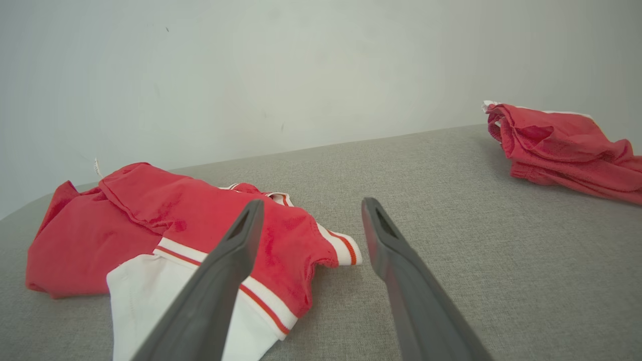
the garment @ (165, 216) z-depth: 0.258 m
measured depth of pixel (166, 134): 0.616 m
true distance pixel (139, 201) to the garment @ (165, 216): 0.050 m
camera distance pixel (472, 62) minus pixel (92, 239): 0.257 m
pixel (139, 201) depth estimate: 0.277 m
depth to pixel (515, 74): 0.513 m
range to pixel (52, 45): 0.524 m
pixel (236, 271) z distance from camera: 0.080 m
